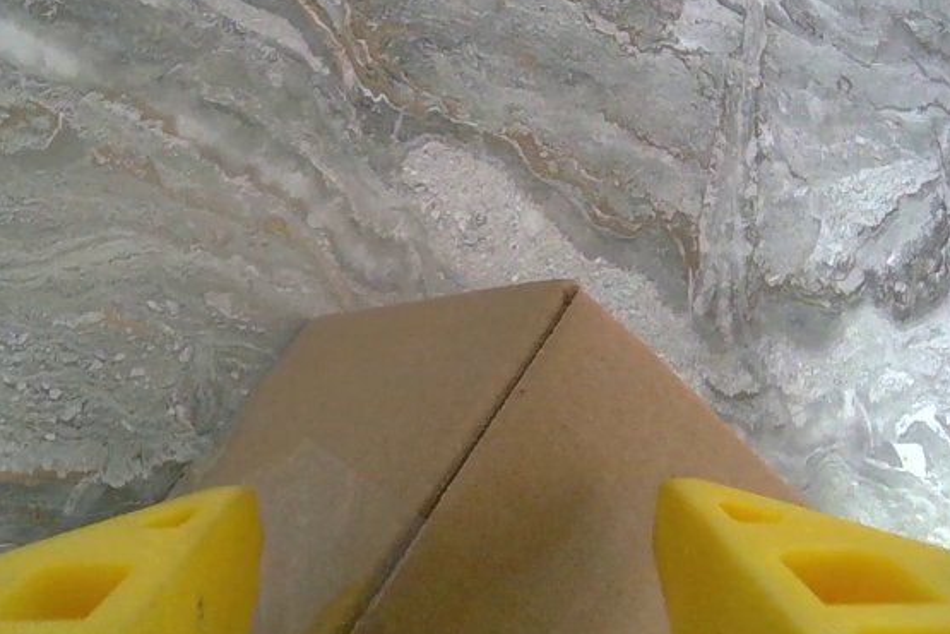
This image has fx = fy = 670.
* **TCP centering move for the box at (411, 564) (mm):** left: 6, down: 12
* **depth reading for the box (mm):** 100
